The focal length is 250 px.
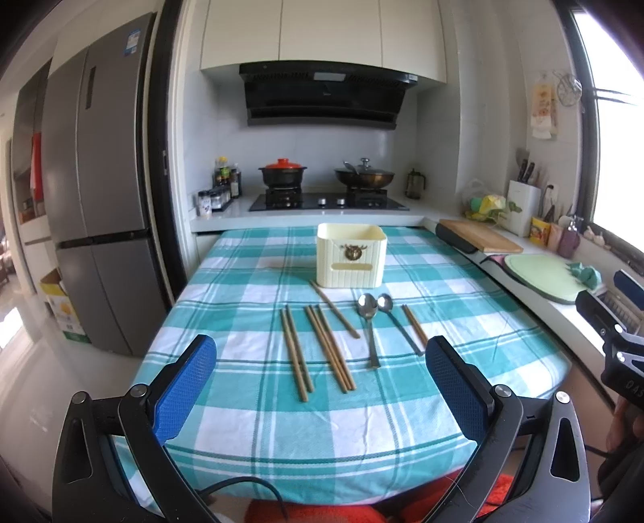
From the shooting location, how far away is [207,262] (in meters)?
0.721

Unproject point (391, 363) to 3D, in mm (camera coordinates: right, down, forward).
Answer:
(118, 162, 380)

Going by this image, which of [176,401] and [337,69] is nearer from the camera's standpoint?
[176,401]

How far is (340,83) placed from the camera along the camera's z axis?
1.076m

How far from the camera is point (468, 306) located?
0.521m

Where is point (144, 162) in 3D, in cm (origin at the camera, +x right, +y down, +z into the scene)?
(-69.4, -41.1, 74.0)

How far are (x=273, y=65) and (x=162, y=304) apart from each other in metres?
1.257

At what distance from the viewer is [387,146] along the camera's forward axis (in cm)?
144.1

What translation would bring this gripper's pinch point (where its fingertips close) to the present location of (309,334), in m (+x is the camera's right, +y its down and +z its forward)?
(-0.019, 0.091, 0.322)

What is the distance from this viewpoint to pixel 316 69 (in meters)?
0.902

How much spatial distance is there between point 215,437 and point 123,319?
49.10 inches

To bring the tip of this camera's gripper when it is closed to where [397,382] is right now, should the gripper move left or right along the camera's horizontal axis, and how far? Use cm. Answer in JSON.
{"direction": "right", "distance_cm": 12.0}

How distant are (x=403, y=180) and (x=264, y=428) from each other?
1623 millimetres

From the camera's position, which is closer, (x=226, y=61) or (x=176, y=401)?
(x=176, y=401)

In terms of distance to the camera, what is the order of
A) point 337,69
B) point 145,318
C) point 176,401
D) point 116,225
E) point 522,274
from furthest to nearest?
1. point 145,318
2. point 337,69
3. point 116,225
4. point 522,274
5. point 176,401

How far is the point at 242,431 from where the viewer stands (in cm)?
25.9

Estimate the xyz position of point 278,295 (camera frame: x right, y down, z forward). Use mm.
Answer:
(-97, 67, 570)

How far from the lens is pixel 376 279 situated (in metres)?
0.592

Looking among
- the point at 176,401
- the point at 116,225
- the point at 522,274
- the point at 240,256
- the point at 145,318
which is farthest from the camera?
the point at 145,318

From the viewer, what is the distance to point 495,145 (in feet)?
3.016

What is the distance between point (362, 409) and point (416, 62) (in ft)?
4.768

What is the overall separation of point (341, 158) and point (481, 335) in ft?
4.364

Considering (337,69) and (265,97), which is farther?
(265,97)

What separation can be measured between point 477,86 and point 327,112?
0.874 meters

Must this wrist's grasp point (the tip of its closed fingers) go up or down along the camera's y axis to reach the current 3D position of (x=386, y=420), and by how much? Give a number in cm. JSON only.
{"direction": "down", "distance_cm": 17.3}

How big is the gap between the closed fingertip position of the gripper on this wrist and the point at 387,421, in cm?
24.6

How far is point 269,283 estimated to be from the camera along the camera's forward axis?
615 millimetres
